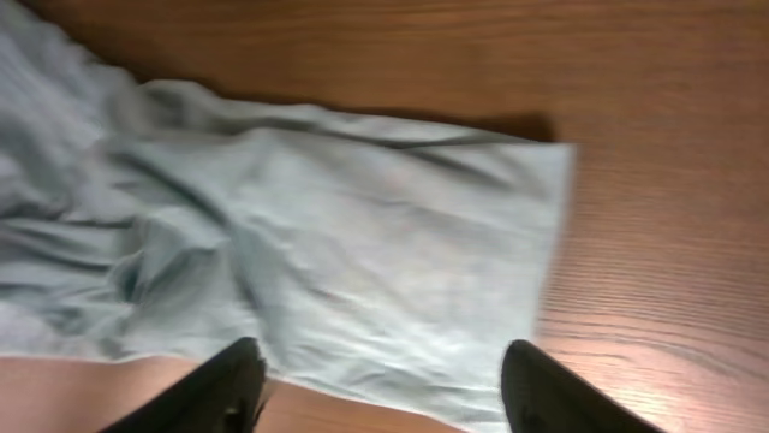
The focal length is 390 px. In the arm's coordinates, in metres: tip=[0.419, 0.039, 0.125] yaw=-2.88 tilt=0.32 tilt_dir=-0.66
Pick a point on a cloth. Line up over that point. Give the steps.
Cloth: at (314, 229)
Where the gripper would land: (428, 236)
Gap right in the image ≈ -0.069 m
Gap up in the image ≈ 0.001 m
Image right, in the arm's axes = (cos(yaw), sin(yaw)) = (cos(-2.88), sin(-2.88)) = (-0.966, -0.259)
Image up, in the arm's axes = (-sin(yaw), cos(yaw)) = (0.259, -0.966)
Move = gap right * image right + gap up * image up = -0.069 * (-0.966, -0.259) + 0.001 * (0.259, -0.966) = (0.067, 0.017) m
Target = tip + move = (0.419, 0.039) + (0.067, 0.017) = (0.486, 0.056) m
Length of the move = sqrt(0.067^2 + 0.017^2) = 0.069 m
Lined up already (within 0.02 m)? 0.069 >= 0.02, so no
